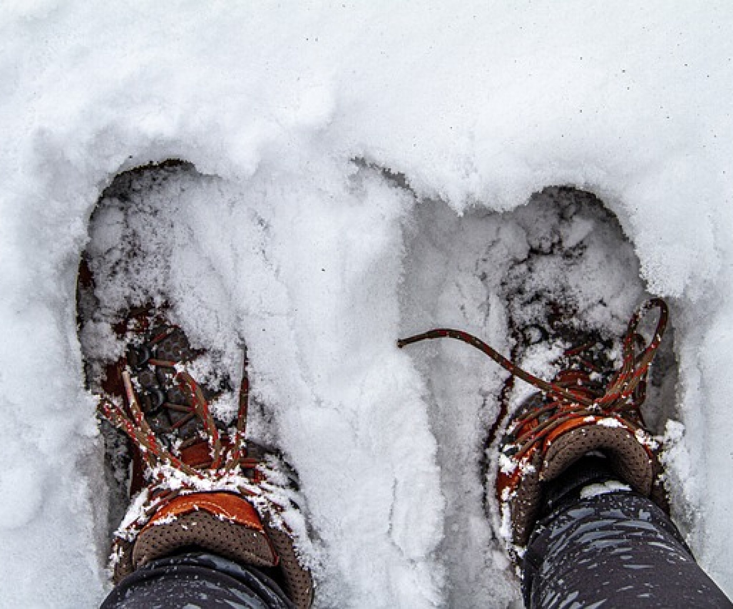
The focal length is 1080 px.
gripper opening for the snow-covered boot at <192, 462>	10.2 cm.
